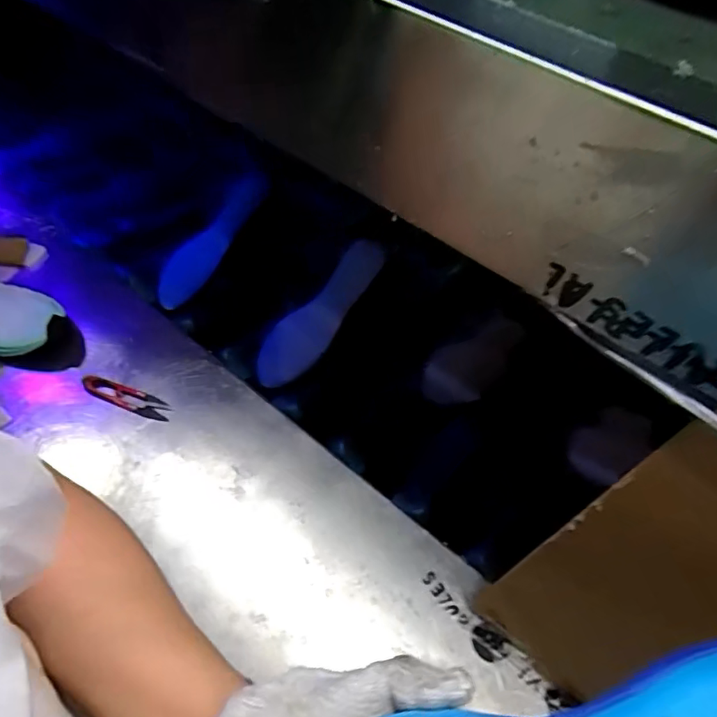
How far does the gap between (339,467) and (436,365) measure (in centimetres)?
15.1

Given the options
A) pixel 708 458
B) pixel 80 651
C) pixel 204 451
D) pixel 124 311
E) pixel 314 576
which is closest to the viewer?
pixel 708 458

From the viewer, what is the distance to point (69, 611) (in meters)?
0.270

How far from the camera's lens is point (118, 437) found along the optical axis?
0.532 metres

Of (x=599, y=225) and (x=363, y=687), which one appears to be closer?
(x=599, y=225)

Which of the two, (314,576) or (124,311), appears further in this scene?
(124,311)

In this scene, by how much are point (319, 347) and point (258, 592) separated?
298 millimetres

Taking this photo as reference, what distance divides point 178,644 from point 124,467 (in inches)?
11.00

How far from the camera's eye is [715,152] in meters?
0.167

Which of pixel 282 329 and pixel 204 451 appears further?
pixel 282 329

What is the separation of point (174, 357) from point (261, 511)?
0.726 feet

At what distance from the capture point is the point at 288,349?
2.138ft

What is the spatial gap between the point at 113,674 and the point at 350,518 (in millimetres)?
265

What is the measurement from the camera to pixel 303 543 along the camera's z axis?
0.481m

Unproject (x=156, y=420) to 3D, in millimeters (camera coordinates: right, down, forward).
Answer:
(-218, 67, 547)

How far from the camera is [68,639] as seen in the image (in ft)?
0.875

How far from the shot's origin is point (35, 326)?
0.561 m

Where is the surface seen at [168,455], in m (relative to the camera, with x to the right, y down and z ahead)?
(-0.195, 0.100, 0.519)

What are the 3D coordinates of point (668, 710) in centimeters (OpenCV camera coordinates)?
(12.4, 14.1, 20.2)

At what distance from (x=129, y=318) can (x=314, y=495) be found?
1.088ft

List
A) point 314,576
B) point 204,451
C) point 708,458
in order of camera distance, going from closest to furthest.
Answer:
point 708,458
point 314,576
point 204,451

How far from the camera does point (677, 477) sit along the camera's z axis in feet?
0.820

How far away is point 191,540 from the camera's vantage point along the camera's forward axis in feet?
1.552
